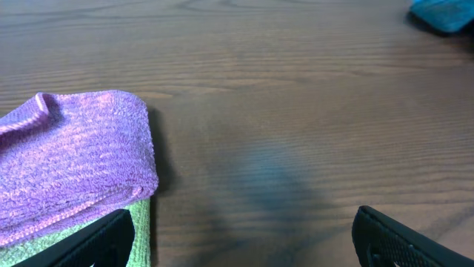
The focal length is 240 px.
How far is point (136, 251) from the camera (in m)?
0.18
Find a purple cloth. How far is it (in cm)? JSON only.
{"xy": [78, 170], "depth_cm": 16.4}
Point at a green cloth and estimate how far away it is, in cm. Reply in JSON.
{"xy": [13, 251], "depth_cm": 16.1}
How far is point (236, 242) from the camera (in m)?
0.19
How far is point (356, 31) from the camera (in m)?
0.39
